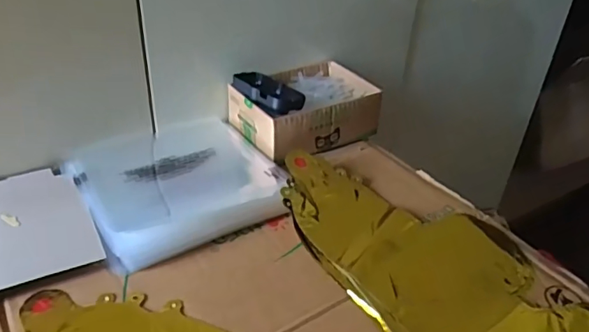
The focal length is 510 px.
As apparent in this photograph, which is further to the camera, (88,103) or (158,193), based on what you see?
(88,103)

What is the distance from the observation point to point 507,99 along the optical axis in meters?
1.400

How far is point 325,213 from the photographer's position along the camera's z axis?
1.942 ft

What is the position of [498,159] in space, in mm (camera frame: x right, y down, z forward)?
(586, -17, 1472)

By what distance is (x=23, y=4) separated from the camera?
0.684 metres

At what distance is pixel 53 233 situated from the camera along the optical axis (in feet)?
1.790

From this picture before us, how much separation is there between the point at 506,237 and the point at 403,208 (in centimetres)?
12.1

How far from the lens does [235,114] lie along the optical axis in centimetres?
73.7

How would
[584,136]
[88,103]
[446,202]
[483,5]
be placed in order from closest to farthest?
1. [446,202]
2. [88,103]
3. [483,5]
4. [584,136]

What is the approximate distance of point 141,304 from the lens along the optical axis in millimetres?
491

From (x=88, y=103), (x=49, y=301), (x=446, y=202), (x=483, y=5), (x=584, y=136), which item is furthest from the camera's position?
(x=584, y=136)

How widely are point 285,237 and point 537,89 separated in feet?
3.372

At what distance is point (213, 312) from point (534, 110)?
1.174 m

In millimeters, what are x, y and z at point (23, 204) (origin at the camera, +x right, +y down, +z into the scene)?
(-306, 44, 579)

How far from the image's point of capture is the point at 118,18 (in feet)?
2.448

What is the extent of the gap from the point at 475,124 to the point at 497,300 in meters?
1.034

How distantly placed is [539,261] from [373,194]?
20.0 cm

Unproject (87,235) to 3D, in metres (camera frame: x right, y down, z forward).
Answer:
(-0.221, 0.074, 0.547)

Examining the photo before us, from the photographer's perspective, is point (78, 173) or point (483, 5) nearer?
point (78, 173)

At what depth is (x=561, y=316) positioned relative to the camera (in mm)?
506

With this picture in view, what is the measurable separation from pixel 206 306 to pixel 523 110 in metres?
1.173

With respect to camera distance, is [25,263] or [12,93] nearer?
[25,263]

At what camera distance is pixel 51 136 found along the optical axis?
677 mm
